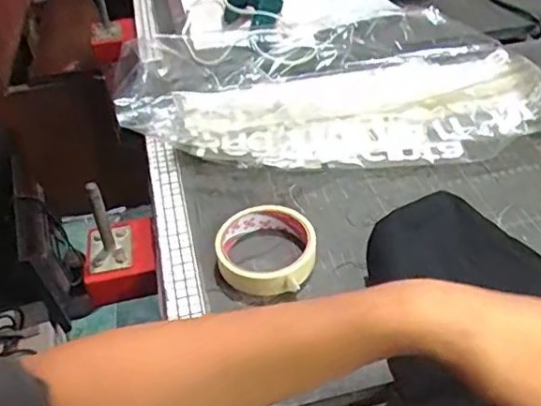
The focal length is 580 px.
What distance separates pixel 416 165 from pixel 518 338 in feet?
1.104

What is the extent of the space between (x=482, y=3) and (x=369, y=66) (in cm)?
37.7

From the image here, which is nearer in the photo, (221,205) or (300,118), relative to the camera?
(221,205)

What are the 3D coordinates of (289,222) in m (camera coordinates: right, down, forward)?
(0.018, 0.019, 0.552)

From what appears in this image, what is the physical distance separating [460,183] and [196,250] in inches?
11.17

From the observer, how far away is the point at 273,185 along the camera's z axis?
62.5 cm

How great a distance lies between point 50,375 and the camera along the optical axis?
0.348 meters

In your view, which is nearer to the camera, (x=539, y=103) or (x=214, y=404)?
(x=214, y=404)

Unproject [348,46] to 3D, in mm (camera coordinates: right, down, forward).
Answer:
(104, -210, 769)

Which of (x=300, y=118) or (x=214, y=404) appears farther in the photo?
(x=300, y=118)

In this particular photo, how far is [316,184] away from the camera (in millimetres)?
613

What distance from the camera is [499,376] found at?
0.306m

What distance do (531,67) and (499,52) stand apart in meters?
0.088

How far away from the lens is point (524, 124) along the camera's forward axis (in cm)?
62.9

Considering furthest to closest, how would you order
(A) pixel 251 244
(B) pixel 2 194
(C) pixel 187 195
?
1. (B) pixel 2 194
2. (C) pixel 187 195
3. (A) pixel 251 244

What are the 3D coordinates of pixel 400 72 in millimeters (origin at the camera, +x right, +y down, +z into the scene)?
(166, -166, 727)

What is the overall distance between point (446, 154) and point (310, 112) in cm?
15.9

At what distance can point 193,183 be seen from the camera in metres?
0.629

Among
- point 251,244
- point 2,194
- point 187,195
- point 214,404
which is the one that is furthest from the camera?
point 2,194

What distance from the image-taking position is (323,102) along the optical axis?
2.185ft

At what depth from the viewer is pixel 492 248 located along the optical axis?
1.711 feet

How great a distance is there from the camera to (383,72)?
72.9cm

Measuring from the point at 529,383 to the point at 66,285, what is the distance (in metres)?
1.320
